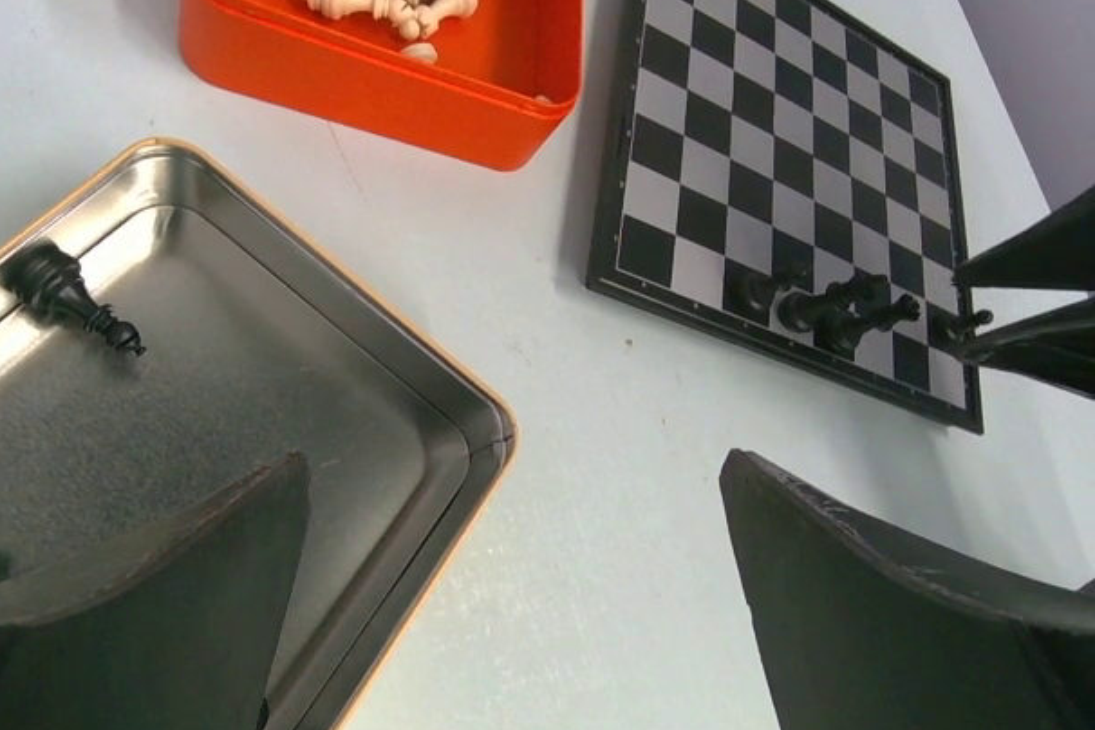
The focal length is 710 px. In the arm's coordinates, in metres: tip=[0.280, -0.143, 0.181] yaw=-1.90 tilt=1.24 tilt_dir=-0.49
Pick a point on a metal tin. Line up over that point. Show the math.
Metal tin: pixel (277, 356)
Going straight down, the gripper lands at: (346, 523)
Gap right in the image ≈ -0.035 m
Gap up in the image ≈ 0.068 m
Image right, in the arm's axes = (cos(yaw), sin(yaw)) = (cos(-1.90), sin(-1.90)) = (-0.323, -0.946)
Image up, in the arm's axes = (-sin(yaw), cos(yaw)) = (0.946, -0.323)
Move = gap right × image right + gap up × image up = -0.035 × (-0.323, -0.946) + 0.068 × (0.946, -0.323) = (0.076, 0.011) m
New position = tip + move = (0.280, -0.143) + (0.076, 0.011) = (0.356, -0.132) m
Distance to move = √(0.076² + 0.011²) = 0.077 m
Lined up before moving (within 0.02 m)? 0.077 ≥ 0.02, so no
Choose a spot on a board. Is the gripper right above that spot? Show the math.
Board: pixel (779, 136)
Going straight down, the gripper lands at: (346, 523)
Gap right in the image ≈ 0.262 m
Gap up in the image ≈ 0.262 m
Image right, in the arm's axes = (cos(yaw), sin(yaw)) = (cos(-1.90), sin(-1.90)) = (-0.323, -0.946)
Image up, in the arm's axes = (-sin(yaw), cos(yaw)) = (0.946, -0.323)
Move = gap right × image right + gap up × image up = 0.262 × (-0.323, -0.946) + 0.262 × (0.946, -0.323) = (0.163, -0.332) m
New position = tip + move = (0.280, -0.143) + (0.163, -0.332) = (0.443, -0.475) m
Distance to move = √(0.163² + (-0.332)²) = 0.370 m
Lined up (within 0.02 m)? 0.370 ≥ 0.02, so no
